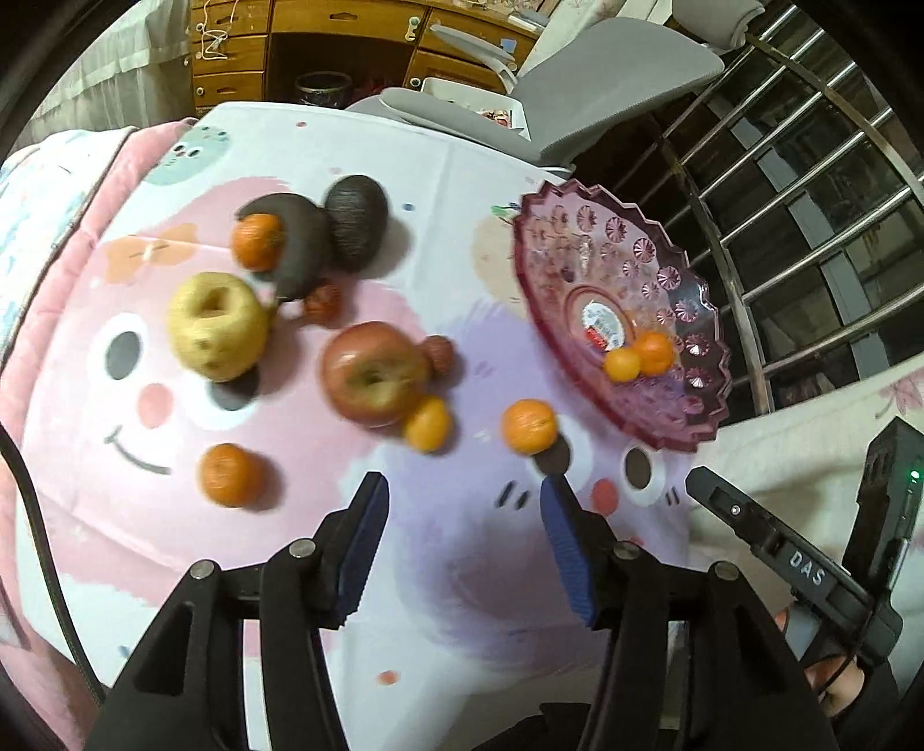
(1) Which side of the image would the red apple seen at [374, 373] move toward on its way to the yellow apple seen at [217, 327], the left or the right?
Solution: Left
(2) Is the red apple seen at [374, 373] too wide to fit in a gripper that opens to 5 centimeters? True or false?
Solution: True
